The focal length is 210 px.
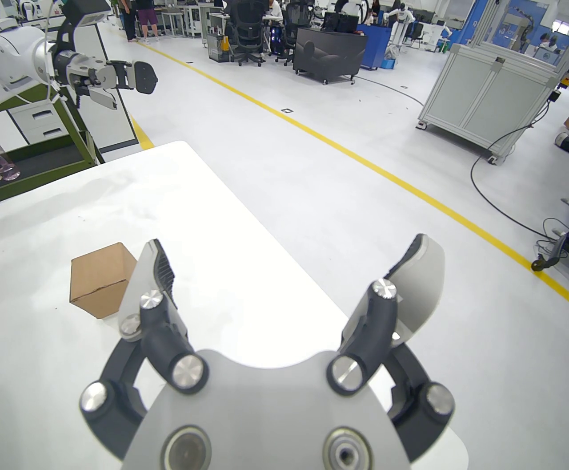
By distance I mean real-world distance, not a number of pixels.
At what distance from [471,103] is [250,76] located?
3.093m

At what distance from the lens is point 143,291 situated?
0.283ft

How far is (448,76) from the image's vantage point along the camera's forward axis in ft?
6.835

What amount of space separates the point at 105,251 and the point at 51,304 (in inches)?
6.37

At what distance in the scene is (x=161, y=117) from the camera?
212.8cm

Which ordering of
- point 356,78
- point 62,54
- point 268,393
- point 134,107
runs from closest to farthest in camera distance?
point 268,393, point 62,54, point 134,107, point 356,78

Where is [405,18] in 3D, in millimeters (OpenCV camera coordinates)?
(2645, -4233, 4019)

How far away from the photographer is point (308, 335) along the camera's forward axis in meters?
0.356

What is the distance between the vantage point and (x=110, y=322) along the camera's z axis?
352 mm

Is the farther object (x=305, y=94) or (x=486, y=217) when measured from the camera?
(x=305, y=94)

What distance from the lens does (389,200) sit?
62.39 inches

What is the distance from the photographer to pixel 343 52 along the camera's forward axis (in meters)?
2.919

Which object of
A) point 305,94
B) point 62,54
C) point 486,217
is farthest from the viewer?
point 305,94

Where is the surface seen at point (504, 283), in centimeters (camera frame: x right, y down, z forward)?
(136.1, 36.8, 114.9)

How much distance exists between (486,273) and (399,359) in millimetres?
1674

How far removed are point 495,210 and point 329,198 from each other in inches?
57.02

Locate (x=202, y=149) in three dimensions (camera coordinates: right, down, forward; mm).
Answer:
(-659, -629, 1811)

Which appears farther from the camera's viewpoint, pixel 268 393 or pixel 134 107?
pixel 134 107

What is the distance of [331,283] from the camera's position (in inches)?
42.93

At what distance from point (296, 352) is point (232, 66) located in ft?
15.170

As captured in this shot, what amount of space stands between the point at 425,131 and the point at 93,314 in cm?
341.1

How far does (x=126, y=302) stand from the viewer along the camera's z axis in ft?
0.276

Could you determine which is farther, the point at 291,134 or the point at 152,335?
the point at 291,134
